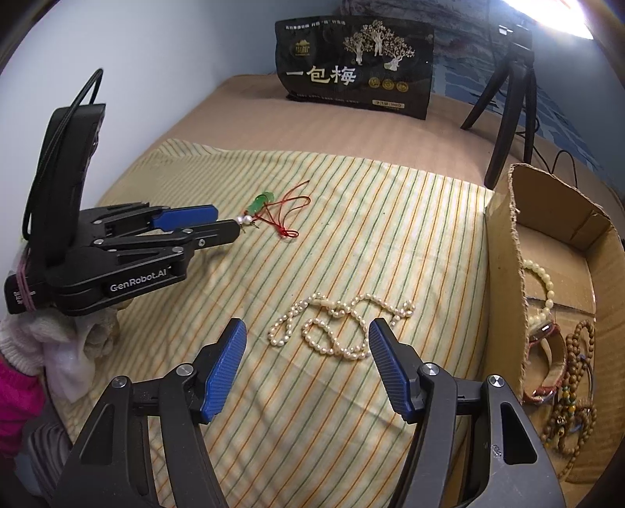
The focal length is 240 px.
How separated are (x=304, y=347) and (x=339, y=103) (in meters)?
0.337

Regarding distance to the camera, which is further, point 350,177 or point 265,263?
point 350,177

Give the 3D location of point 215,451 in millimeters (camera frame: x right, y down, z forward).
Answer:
(-62, 130, 116)

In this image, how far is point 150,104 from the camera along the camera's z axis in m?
0.311

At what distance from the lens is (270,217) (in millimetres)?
204

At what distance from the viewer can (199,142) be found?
0.304 metres

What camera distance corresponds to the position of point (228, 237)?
178mm

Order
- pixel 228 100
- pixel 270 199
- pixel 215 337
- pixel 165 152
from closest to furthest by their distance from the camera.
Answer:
1. pixel 215 337
2. pixel 270 199
3. pixel 165 152
4. pixel 228 100

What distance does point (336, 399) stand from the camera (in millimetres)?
127

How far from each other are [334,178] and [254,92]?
32.7cm

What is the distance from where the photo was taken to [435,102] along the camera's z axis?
0.296m

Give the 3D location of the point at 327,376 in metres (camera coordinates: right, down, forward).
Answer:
(0.012, 0.071, 0.135)

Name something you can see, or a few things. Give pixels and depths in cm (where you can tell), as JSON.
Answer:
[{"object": "black printed bag", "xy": [356, 66], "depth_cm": 24.7}, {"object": "tripod", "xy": [512, 97]}, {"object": "pale bead bracelet", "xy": [545, 279]}, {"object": "pearl necklace", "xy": [340, 325]}, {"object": "red-brown bangle", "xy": [546, 364]}, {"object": "cardboard box", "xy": [503, 250], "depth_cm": 11.6}]

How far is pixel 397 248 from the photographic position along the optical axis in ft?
0.564

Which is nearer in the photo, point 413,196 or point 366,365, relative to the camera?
point 366,365

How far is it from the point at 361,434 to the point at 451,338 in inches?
3.28

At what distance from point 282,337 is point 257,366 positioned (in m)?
0.026

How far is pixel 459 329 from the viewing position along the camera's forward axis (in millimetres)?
133
